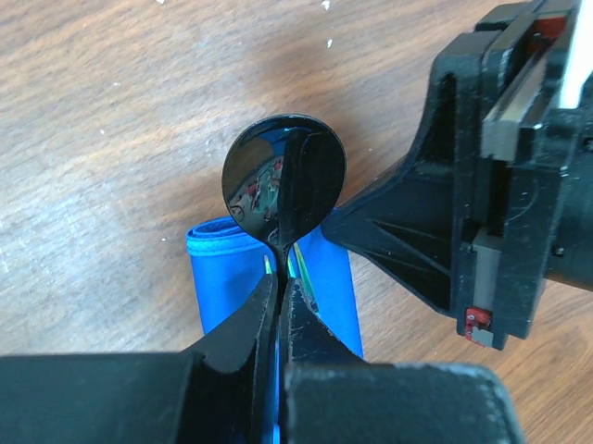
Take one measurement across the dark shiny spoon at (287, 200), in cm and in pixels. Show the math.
Real span ≈ 3.8 cm
Edges: (224, 164), (322, 221)
Apparent span = sqrt((322 - 224)^2 + (221 - 164)^2) = 113 px
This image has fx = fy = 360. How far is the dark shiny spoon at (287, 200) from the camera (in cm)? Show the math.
Distance = focal length * real span / apparent span = 360 * 3.8 / 113 = 12.1 cm
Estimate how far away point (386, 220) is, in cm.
15.2
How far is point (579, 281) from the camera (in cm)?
10.1
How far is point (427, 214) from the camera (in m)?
0.134
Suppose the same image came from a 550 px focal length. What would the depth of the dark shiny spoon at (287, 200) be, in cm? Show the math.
Distance = focal length * real span / apparent span = 550 * 3.8 / 113 = 18.5 cm
